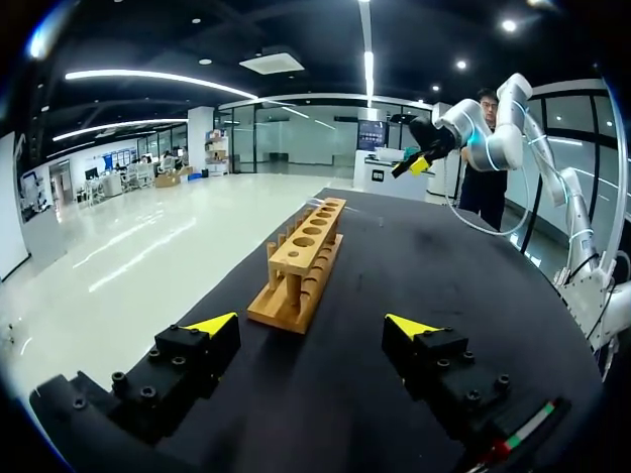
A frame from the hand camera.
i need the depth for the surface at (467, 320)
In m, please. 0.21
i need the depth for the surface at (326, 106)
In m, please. 5.29
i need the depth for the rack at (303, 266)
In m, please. 0.18
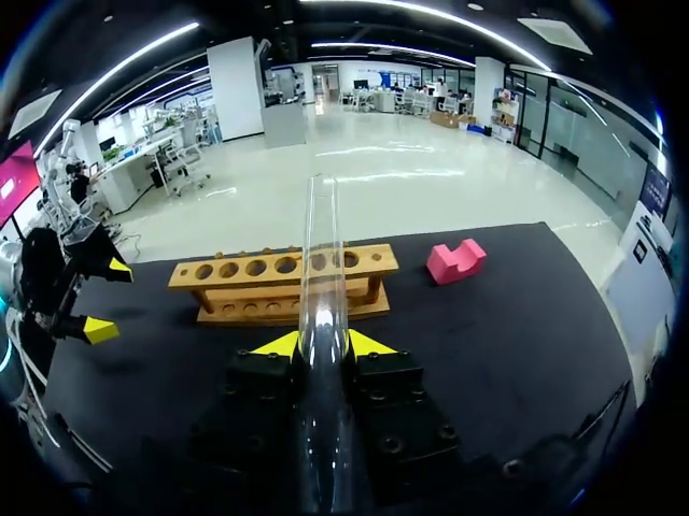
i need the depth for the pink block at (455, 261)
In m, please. 0.27
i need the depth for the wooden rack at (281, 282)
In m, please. 0.20
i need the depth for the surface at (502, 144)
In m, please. 3.95
